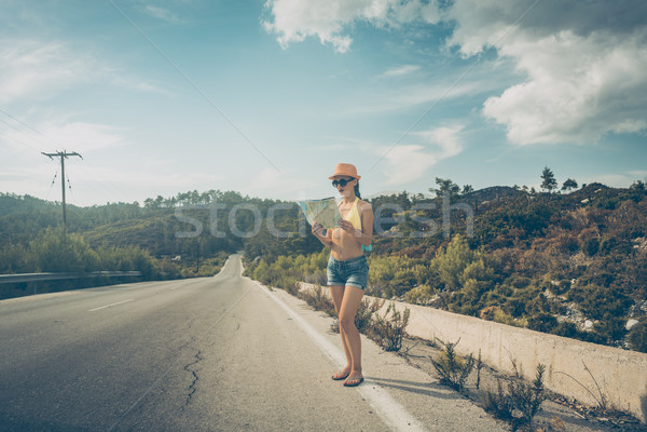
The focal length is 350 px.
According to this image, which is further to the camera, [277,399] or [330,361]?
[330,361]

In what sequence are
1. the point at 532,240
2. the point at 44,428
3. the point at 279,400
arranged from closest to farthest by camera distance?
1. the point at 44,428
2. the point at 279,400
3. the point at 532,240

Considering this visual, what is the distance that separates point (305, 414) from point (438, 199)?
36.3 m

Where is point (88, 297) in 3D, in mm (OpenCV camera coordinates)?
(-9010, 3127, 13562)

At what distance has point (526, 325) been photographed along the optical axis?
29.5 feet

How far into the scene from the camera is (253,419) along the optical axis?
2873 millimetres

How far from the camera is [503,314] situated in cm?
848

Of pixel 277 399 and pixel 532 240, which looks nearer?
pixel 277 399

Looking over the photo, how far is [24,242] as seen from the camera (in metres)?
23.7

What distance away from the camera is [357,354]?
385cm

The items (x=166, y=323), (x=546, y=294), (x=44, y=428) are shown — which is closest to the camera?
(x=44, y=428)

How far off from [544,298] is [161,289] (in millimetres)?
17284

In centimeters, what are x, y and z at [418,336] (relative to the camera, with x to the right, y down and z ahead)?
(173, 218, 641)

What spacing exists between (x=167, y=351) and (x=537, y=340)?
4961mm

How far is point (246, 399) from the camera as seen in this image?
3354 millimetres

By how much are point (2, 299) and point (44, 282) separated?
5.26 m

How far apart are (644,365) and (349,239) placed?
2728mm

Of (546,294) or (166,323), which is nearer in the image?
(166,323)

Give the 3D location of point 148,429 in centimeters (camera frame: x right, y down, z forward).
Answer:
(-133, 161, 267)

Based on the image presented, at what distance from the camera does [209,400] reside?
10.9 ft

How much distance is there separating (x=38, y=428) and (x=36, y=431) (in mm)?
62

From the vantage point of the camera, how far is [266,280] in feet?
90.3

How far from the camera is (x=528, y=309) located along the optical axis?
992 centimetres
